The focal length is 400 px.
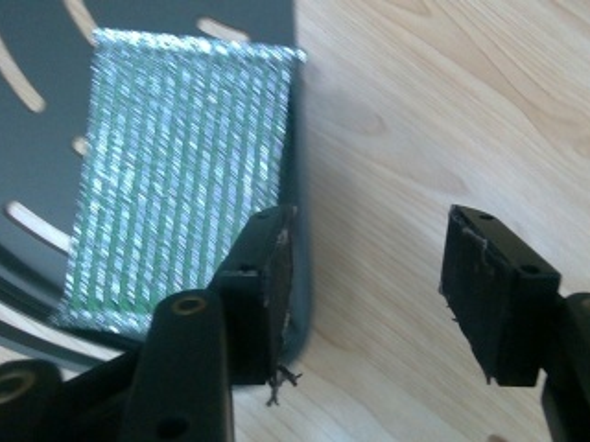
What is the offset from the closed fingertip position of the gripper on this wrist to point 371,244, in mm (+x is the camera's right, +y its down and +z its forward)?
(18, 4, 75)

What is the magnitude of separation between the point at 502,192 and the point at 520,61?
0.225 ft

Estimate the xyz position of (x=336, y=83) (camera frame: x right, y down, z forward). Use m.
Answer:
(0.020, -0.066, 0.193)

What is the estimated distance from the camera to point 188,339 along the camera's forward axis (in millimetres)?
64

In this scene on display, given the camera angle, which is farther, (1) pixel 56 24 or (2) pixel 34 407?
(1) pixel 56 24

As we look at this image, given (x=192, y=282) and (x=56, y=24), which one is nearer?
(x=192, y=282)

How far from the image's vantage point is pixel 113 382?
0.07 metres

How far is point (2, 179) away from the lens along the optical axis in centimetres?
19.0

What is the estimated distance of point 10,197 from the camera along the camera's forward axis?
0.620 feet

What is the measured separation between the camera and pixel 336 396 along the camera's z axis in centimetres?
18.1

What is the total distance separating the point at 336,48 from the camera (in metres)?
0.19

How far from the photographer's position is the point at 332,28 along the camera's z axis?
195mm

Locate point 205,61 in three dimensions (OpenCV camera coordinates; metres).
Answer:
(-0.038, -0.068, 0.174)

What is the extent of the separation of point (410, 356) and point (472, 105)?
12.6 centimetres

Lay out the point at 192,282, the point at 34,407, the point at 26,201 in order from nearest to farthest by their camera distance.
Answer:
the point at 34,407 → the point at 192,282 → the point at 26,201

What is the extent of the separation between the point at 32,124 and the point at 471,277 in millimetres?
199

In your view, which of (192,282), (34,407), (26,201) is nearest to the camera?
(34,407)

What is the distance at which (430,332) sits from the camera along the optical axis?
183mm

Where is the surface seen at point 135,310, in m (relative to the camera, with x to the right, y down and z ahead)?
(-0.064, 0.036, 0.169)

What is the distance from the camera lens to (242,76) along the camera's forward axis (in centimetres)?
17.3

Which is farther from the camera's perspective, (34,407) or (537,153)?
(537,153)

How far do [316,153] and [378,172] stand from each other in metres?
0.03

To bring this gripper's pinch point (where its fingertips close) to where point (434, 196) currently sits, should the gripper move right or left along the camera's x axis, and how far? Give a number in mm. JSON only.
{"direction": "right", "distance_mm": 49}

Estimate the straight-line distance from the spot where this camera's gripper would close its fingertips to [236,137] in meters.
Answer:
0.09

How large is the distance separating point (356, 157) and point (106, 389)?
149 mm

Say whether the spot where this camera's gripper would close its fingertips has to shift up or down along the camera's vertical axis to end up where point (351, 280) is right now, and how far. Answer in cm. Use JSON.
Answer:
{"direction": "down", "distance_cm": 2.1}

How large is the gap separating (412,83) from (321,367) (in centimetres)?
14.2
